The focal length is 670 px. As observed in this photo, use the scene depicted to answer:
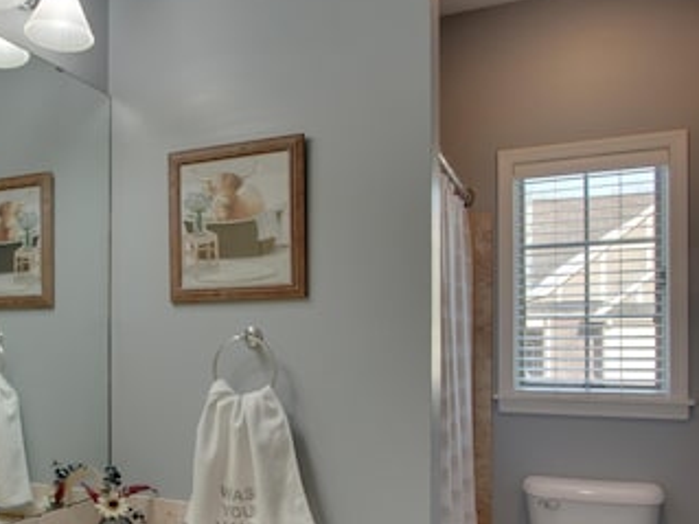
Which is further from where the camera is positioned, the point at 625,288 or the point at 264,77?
the point at 625,288

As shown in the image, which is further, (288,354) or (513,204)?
(513,204)

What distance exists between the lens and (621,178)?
9.88 feet

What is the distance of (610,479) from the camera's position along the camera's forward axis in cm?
285

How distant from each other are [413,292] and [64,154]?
3.19ft

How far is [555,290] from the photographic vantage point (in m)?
3.04

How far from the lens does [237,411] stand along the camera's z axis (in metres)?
1.61

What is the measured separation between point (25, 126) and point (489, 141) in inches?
82.1

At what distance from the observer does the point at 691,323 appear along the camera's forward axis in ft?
9.41

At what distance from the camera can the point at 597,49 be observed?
3.08 meters

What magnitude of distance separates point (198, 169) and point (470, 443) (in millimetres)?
1477

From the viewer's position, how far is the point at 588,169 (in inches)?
120

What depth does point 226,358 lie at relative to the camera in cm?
173

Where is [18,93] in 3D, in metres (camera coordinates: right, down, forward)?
(-0.81, -0.41, 1.57)

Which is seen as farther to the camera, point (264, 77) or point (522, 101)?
point (522, 101)

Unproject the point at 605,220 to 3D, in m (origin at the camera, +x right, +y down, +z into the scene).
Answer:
(1.03, -0.15, 3.01)

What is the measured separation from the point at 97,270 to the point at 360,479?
91 centimetres

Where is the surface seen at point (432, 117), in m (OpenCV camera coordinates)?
(0.18, -0.33, 1.68)

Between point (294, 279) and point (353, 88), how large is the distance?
48 centimetres

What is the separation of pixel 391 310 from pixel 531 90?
6.00ft

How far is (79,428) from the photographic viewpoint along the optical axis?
167cm
